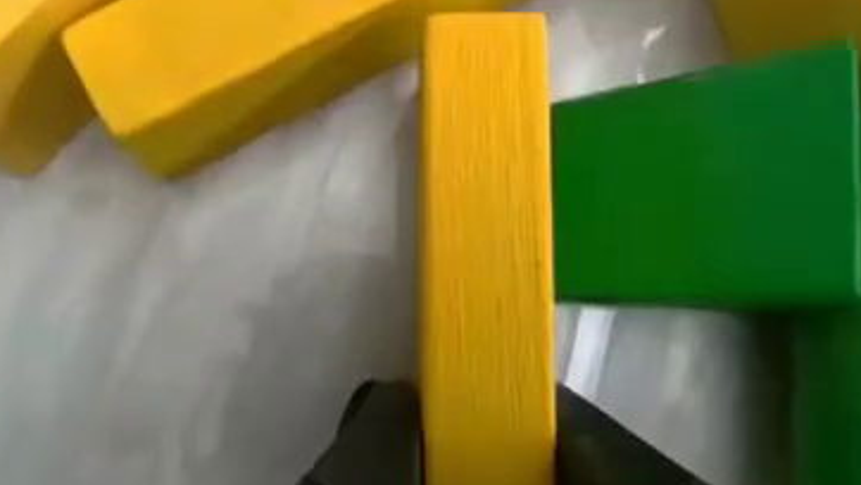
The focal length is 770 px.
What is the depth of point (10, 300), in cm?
10.8
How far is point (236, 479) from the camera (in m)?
0.11
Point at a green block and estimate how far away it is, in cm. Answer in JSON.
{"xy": [705, 158], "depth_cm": 9.0}
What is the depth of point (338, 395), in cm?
11.0
